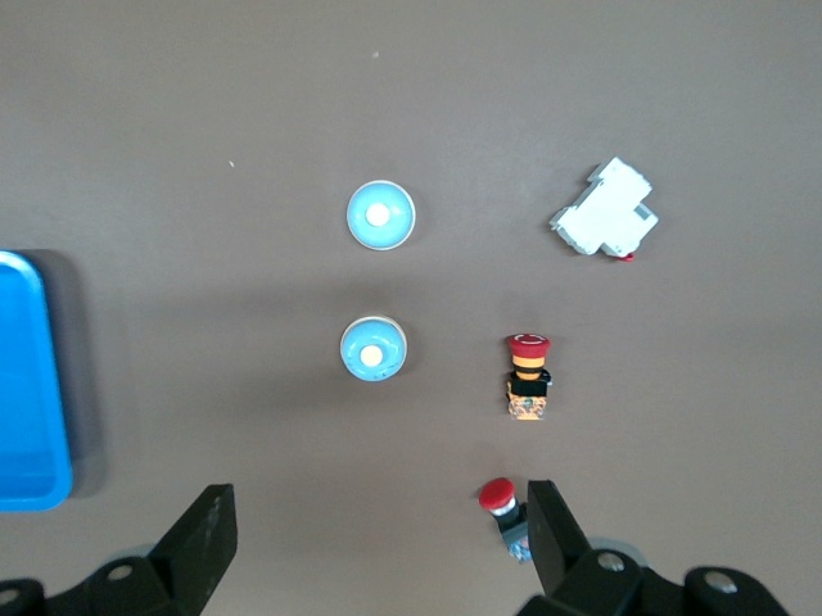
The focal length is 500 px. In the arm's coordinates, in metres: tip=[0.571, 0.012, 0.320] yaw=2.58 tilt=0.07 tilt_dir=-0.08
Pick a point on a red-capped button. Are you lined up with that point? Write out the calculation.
Red-capped button: pixel (497, 493)
Spot straight below the gripper: (419, 322)
Error right in the picture ≈ 0.077 m
Error up in the picture ≈ -0.170 m
Picture right, in the arm's axes = (cos(yaw), sin(yaw)) = (cos(2.58), sin(2.58)) = (-0.846, 0.533)
Picture up, in the arm's axes = (-sin(yaw), cos(yaw)) = (-0.533, -0.846)
Move = error right * picture right + error up * picture up = 0.077 * (-0.846, 0.533) + (-0.170) * (-0.533, -0.846) = (0.025, 0.185) m
New position = tip + move = (0.571, 0.012) + (0.025, 0.185) = (0.596, 0.197) m
Distance to move = sqrt(0.025^2 + 0.185^2) = 0.187 m
Lined up (within 0.02 m)? 0.187 >= 0.02, so no
